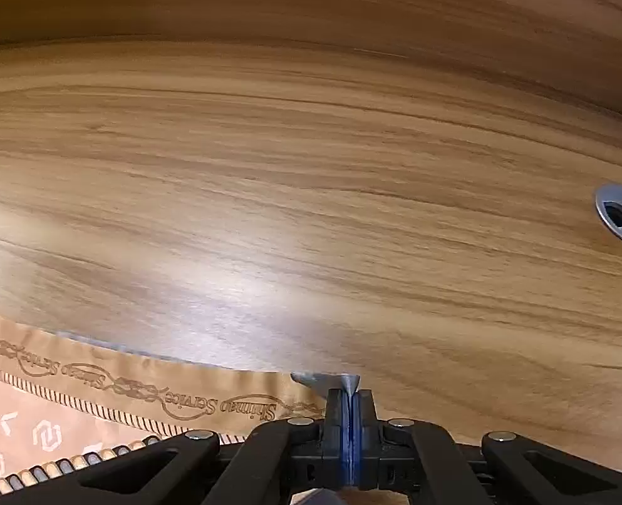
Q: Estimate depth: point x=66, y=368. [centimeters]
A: 21.0 centimeters
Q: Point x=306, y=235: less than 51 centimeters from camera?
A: yes
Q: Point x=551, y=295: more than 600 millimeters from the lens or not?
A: no
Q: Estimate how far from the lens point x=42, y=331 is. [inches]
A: 8.8 inches
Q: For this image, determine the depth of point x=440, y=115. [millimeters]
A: 337 millimeters
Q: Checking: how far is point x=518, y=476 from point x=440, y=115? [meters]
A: 0.312 meters
